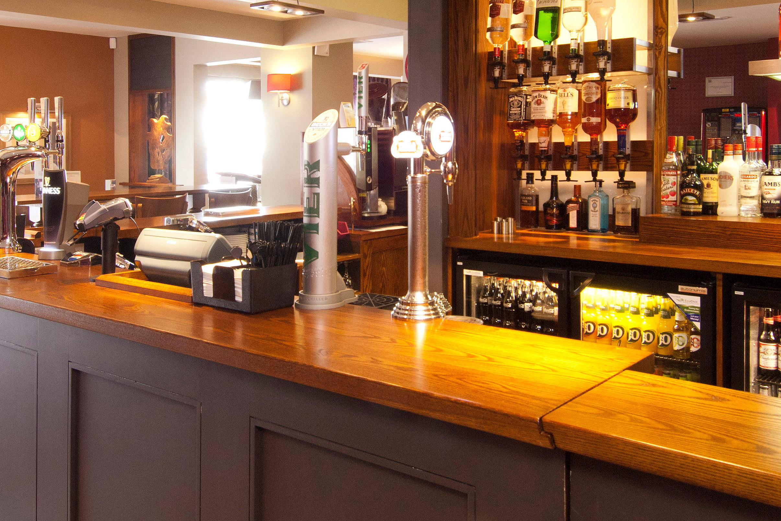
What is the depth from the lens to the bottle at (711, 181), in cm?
291.8
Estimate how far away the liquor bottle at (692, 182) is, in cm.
288.3
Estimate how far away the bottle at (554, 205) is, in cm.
341.0
